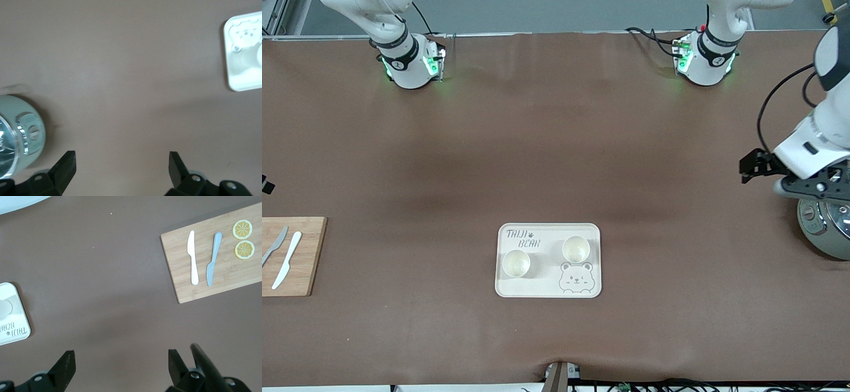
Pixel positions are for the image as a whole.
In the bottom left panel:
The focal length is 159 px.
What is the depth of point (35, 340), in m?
0.598
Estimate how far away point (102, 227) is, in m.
0.537
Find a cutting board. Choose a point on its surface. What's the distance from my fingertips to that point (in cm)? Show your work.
Where the fingertips would meet: pixel (121, 352), depth ≈ 16.4 cm
Cutting board: pixel (204, 257), depth ≈ 51.6 cm
Ahead = object depth - fingertip depth = 51.6 - 16.4 = 35.2 cm
Right of the fingertips ≈ 24.9 cm
Down from the fingertips ≈ -18.2 cm
Straight-line distance = √(ahead² + right² + down²) = √(35.2² + 24.9² + (-18.2)²) = 46.8 cm
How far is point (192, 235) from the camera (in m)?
0.510
